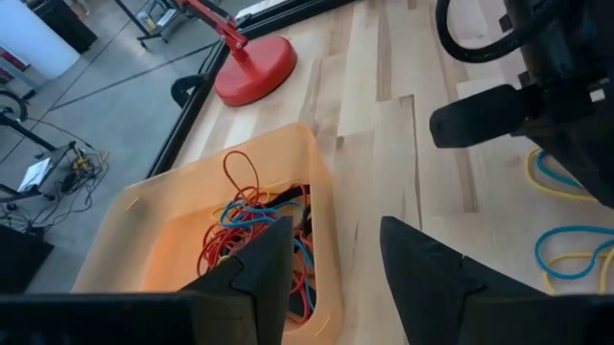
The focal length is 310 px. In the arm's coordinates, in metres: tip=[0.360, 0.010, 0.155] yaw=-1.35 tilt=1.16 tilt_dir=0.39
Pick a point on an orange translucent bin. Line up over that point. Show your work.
Orange translucent bin: at (148, 243)
Spot straight below the gripper: below the image
Gap right in the image ≈ -0.284 m
Gap up in the image ≈ 0.145 m
Image right, in the arm's axes = (cos(yaw), sin(yaw)) = (cos(-1.35), sin(-1.35)) = (0.219, -0.976)
Image up, in the arm's axes = (-sin(yaw), cos(yaw)) = (0.976, 0.219)
Move = gap right × image right + gap up × image up = -0.284 × (0.219, -0.976) + 0.145 × (0.976, 0.219) = (0.079, 0.309) m
Goal = tip + move = (0.360, 0.010) + (0.079, 0.309) = (0.439, 0.319) m
Distance to move = √(0.079² + 0.309²) = 0.319 m
Lined up before the move (within 0.02 m)? 0.319 ≥ 0.02, so no
